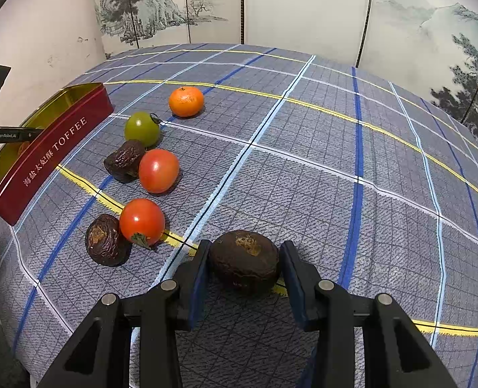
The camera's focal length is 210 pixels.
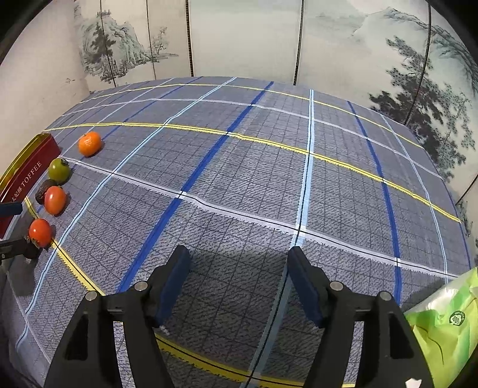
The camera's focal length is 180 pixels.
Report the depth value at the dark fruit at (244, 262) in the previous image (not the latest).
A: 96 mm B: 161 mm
A: 96 mm
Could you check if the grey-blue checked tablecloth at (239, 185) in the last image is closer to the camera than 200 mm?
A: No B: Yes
B: Yes
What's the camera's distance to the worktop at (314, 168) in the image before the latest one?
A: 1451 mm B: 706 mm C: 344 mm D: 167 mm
D: 167 mm
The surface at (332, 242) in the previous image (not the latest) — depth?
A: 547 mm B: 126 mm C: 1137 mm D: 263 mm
B: 126 mm
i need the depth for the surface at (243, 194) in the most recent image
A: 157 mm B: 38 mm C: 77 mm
A: 157 mm
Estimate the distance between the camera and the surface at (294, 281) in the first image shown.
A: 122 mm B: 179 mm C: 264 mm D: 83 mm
D: 83 mm
